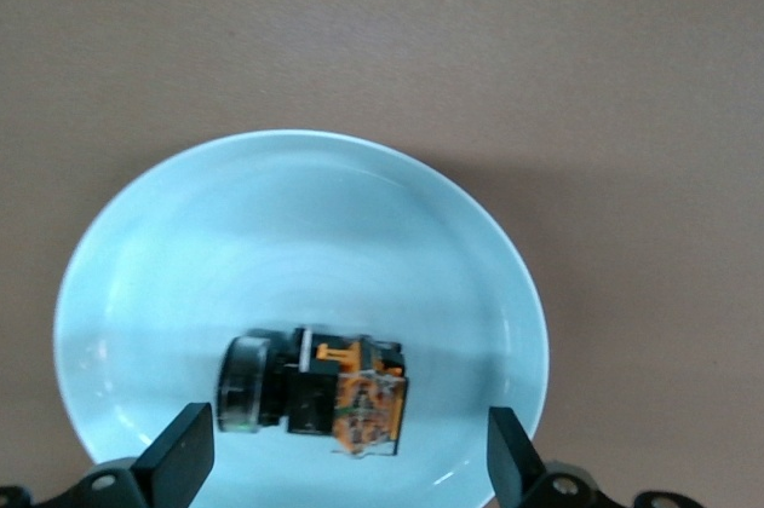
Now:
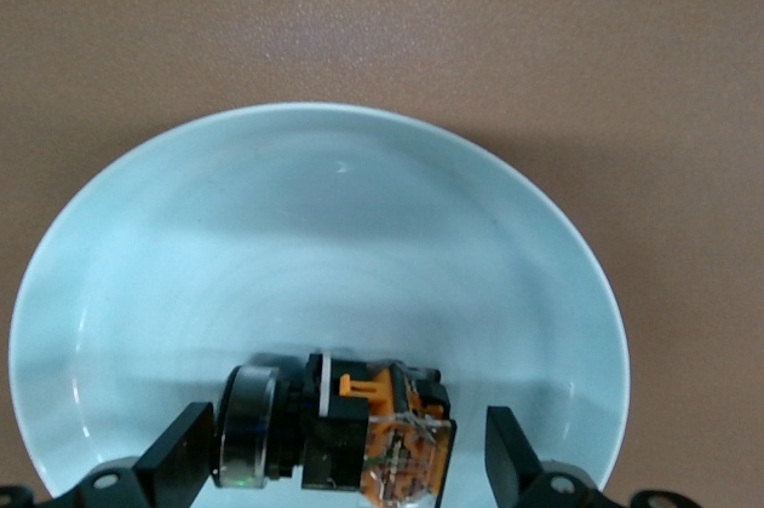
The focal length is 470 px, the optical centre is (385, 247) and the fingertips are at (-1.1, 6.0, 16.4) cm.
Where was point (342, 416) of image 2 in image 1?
[318, 372]
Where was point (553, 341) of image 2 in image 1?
[493, 323]
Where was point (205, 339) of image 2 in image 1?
[210, 316]
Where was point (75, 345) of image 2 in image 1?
[105, 321]
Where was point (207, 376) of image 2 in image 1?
[210, 347]
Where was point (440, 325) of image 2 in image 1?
[402, 308]
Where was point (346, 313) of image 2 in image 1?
[325, 296]
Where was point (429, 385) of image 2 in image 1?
[391, 353]
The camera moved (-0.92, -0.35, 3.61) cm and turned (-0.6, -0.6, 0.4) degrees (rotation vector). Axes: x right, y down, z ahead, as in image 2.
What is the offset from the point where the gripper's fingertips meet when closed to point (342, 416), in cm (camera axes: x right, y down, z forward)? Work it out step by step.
Match in image 1: (318, 372)
Lens distortion: small
Corrected for the turn = (318, 372) rotated by (0.6, 0.6, -0.4) degrees = (324, 367)
Disparity in y = 367 − 416 = -49 px
Pixels from centre = 367 − 247 = 120 px
Depth = (focal length × move down − pixels from centre × move ahead) ÷ disparity = (470 × (-0.35) − 120 × 3.61) ÷ (-49) = (-164.5 − 433.2) ÷ (-49) = -597.7 ÷ (-49) = 12.2 cm
Right of the camera = (x − centre x) × depth ÷ focal length = (342 − 385) × 12.2 ÷ 470 = -1.1 cm
Down from the camera = (y − centre y) × depth ÷ focal length = (416 − 247) × 12.2 ÷ 470 = 4.4 cm
Offset = (right, down, depth) − fingertips = (-1.1, 4.4, 12.2) − (-1.1, 6.0, 16.4) = (0.0, -1.6, -4.2) cm
Between the fingers? no
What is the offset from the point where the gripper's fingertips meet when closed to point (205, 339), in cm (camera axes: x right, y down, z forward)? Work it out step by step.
Match in image 1: (210, 316)
Lens distortion: small
Corrected for the turn = (210, 316) rotated by (0.6, 0.6, -0.4) degrees = (216, 312)
Disparity in y = 312 − 339 = -27 px
Pixels from centre = 312 − 247 = 65 px
Depth = (focal length × move down − pixels from centre × move ahead) ÷ disparity = (470 × (-0.35) − 65 × 3.61) ÷ (-27) = (-164.5 − 234.65) ÷ (-27) = -399.15 ÷ (-27) = 14.8 cm
Right of the camera = (x − centre x) × depth ÷ focal length = (205 − 385) × 14.8 ÷ 470 = -5.7 cm
Down from the camera = (y − centre y) × depth ÷ focal length = (339 − 247) × 14.8 ÷ 470 = 2.9 cm
Offset = (right, down, depth) − fingertips = (-5.7, 2.9, 14.8) − (-1.1, 6.0, 16.4) = (-4.6, -3.1, -1.6) cm
Between the fingers? no
